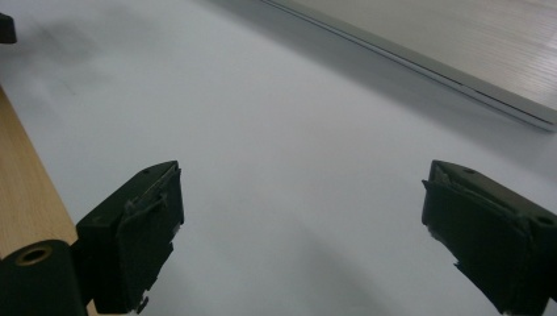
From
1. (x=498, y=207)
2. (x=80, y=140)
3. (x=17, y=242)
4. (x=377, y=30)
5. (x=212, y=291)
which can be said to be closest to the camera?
(x=498, y=207)

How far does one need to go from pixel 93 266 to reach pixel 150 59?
25.4 cm

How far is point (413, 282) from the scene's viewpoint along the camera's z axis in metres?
0.14

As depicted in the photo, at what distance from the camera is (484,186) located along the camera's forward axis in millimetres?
76

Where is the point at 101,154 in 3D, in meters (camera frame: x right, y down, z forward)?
(-0.127, -0.002, 0.205)

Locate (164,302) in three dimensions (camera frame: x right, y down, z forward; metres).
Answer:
(-0.057, 0.073, 0.144)

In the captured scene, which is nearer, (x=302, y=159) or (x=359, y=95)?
(x=302, y=159)

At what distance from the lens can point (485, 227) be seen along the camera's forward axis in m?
0.07

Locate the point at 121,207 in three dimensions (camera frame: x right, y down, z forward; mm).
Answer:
(-37, 12, 66)

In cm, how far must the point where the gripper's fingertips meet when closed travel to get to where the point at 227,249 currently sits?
7.3

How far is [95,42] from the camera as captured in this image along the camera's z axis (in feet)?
0.97

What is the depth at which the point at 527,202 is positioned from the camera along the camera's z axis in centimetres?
6.8

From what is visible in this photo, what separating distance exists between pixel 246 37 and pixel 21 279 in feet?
0.89

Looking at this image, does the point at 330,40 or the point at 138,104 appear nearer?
the point at 138,104

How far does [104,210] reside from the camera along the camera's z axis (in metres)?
0.07

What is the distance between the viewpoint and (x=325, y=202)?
0.17 m

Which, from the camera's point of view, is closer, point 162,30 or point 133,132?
point 133,132

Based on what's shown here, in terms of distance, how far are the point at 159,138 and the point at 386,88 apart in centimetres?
17.9

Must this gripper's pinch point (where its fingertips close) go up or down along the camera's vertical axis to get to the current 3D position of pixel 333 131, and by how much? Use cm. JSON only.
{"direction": "up", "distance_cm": 2.6}

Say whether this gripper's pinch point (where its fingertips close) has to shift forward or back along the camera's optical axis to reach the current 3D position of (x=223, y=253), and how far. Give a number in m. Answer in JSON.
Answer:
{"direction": "forward", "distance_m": 0.045}

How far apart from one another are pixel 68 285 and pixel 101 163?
174 millimetres

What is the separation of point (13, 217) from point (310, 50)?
0.852ft

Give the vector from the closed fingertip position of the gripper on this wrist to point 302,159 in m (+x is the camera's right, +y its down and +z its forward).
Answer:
(0.008, -0.005, 0.078)

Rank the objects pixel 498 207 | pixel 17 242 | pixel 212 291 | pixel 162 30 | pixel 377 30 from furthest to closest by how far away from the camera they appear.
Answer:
pixel 162 30, pixel 377 30, pixel 17 242, pixel 212 291, pixel 498 207

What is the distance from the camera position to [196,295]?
0.476ft

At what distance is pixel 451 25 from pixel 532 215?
0.24 metres

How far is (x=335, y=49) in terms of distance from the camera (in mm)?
262
